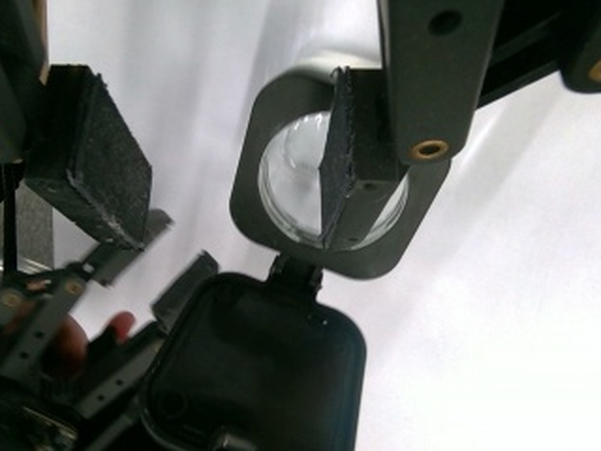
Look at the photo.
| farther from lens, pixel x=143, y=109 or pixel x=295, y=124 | pixel x=143, y=109 |
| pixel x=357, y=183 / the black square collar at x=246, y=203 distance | 0.099 metres |
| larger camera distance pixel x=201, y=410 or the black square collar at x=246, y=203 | the black square collar at x=246, y=203 |
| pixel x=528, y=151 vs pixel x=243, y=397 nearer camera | pixel x=243, y=397 |
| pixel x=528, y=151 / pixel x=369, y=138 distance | 0.176 metres |
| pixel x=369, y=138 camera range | 0.076 metres |
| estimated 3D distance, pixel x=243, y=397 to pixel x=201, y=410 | 0.014 metres |
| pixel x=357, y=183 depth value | 0.075 metres |
